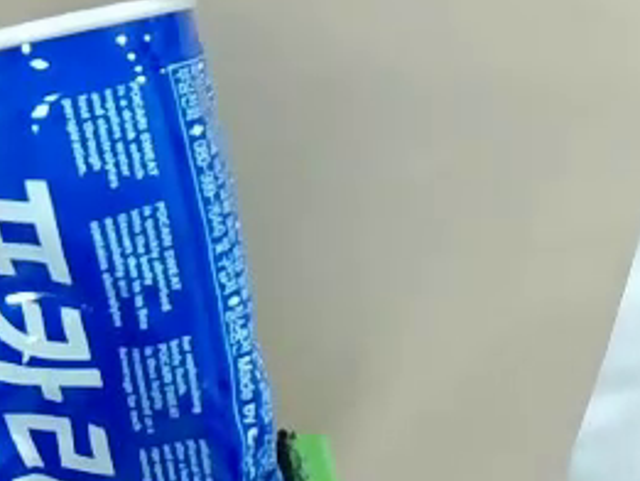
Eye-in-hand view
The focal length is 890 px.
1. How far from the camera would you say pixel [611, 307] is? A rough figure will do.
23 cm
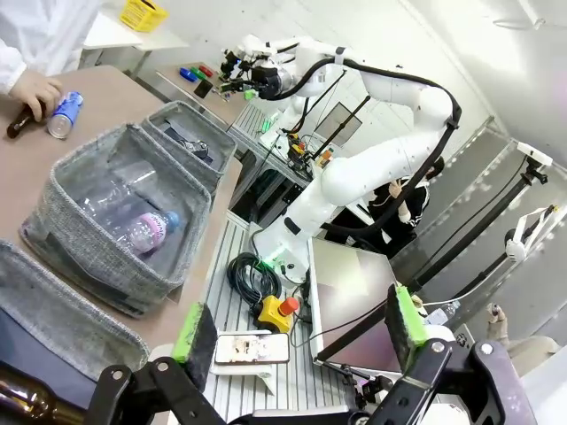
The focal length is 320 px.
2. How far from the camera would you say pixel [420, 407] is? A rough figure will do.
7 cm
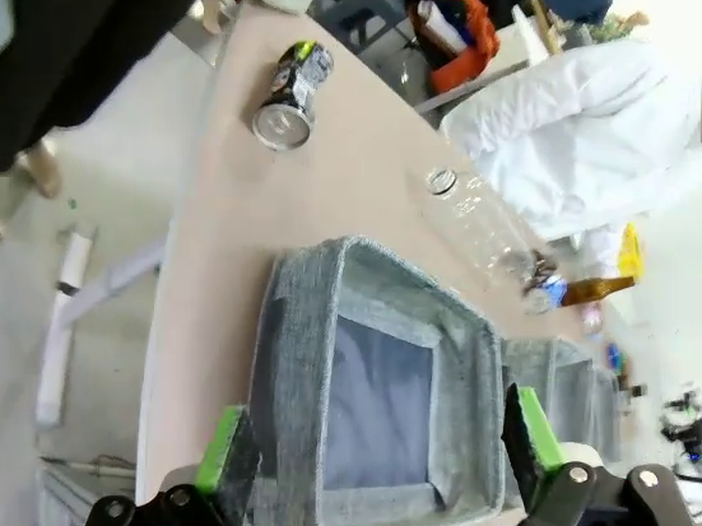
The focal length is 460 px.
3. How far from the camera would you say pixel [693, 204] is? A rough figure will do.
248 cm
